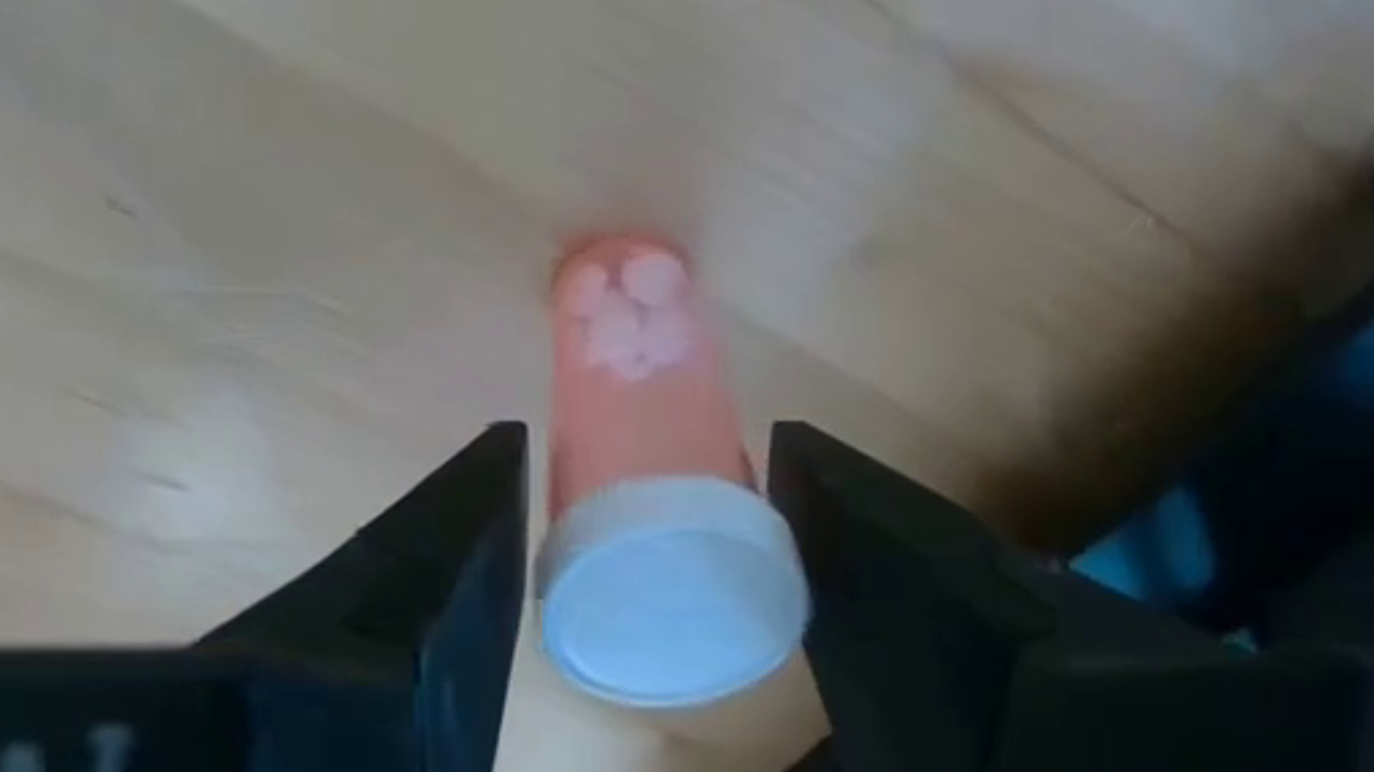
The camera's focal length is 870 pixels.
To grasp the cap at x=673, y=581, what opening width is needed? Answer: 2.5 centimeters
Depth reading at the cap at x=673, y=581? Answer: 8.0 centimeters
